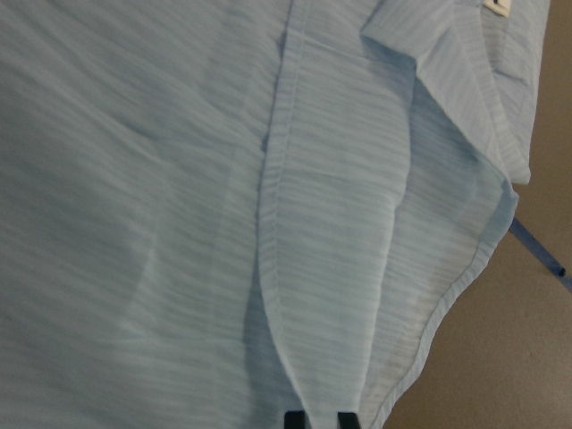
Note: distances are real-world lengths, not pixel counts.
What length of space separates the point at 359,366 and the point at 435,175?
0.338ft

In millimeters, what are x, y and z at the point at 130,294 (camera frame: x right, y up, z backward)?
(-54, -28, -142)

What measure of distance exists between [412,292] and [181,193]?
0.125m

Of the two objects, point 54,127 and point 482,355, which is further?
point 482,355

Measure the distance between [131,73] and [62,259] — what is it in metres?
0.068

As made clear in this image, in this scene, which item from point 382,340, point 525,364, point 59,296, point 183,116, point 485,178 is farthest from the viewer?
point 525,364

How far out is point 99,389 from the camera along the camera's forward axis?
0.448ft

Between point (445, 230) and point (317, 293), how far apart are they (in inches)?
3.46

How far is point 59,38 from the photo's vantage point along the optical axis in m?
0.135

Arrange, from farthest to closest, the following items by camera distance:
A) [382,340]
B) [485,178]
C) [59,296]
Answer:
1. [485,178]
2. [382,340]
3. [59,296]

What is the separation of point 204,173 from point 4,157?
0.063m

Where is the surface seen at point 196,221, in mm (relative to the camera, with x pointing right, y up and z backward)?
(-34, -3, -155)

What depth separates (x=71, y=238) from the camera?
0.134 m

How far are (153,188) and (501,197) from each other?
19.4cm

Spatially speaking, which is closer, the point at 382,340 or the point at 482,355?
the point at 382,340

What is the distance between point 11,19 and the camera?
0.128 m

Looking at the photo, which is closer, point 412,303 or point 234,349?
point 234,349

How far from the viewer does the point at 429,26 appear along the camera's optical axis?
0.211 meters

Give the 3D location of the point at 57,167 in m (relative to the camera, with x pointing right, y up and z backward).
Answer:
(-0.074, 0.015, -0.133)

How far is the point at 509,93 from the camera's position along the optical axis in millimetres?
252

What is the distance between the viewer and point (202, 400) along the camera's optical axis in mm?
153

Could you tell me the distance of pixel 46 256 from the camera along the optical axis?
13.1cm

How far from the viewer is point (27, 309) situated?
0.127 meters
